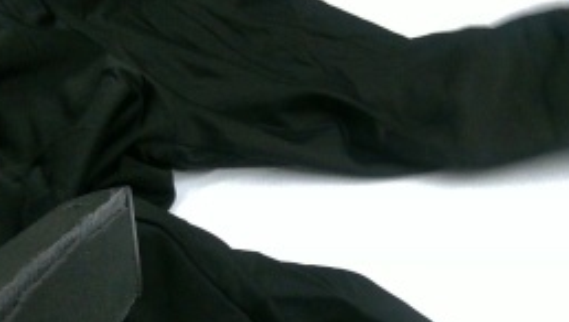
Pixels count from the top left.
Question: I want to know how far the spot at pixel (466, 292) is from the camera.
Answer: 18.8 centimetres or so.

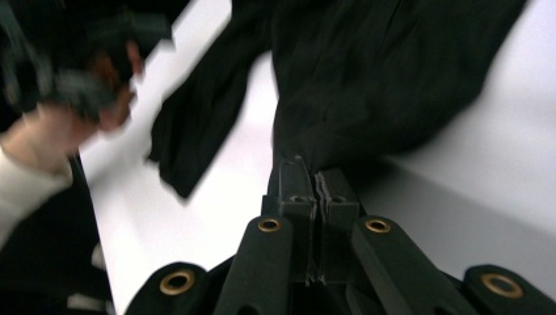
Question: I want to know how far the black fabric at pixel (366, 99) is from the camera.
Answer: 18.2 centimetres or so.

